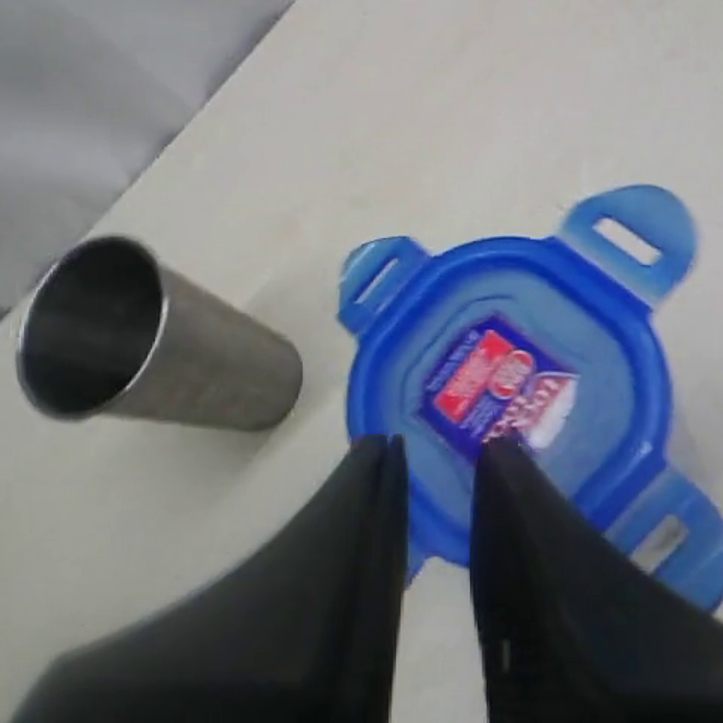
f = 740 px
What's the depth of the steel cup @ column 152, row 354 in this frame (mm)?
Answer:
307
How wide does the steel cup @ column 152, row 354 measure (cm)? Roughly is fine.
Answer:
7
